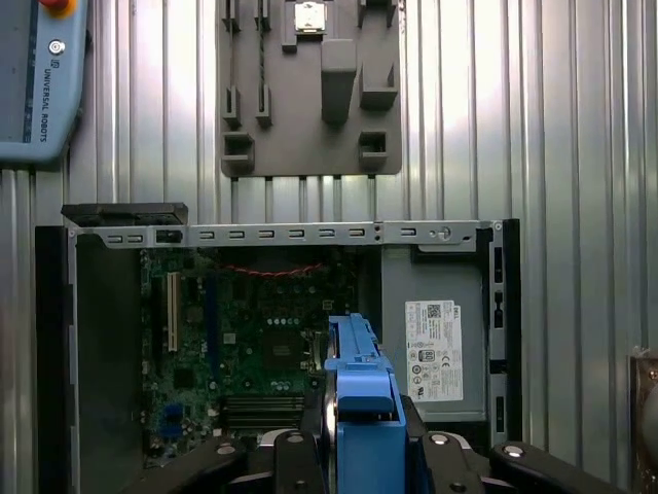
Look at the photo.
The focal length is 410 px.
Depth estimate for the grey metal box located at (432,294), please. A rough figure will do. About 31 centimetres.
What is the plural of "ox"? Oxen
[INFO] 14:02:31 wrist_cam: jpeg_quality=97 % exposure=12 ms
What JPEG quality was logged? 97 %
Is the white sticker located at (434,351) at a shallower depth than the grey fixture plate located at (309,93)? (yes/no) Yes.
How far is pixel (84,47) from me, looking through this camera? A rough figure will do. About 47 centimetres.
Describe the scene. An open desktop computer case lies on a ribbed metal surface, showing a green circuit board and other parts inside. A grey fixture with several holders sits above it. Black gripper fingers and a blue plastic part are at the bottom of the view.
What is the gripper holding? It is holding a blue plastic part.
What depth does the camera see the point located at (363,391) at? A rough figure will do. About 12 centimetres.
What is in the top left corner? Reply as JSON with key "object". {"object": "Universal Robots control pendant"}
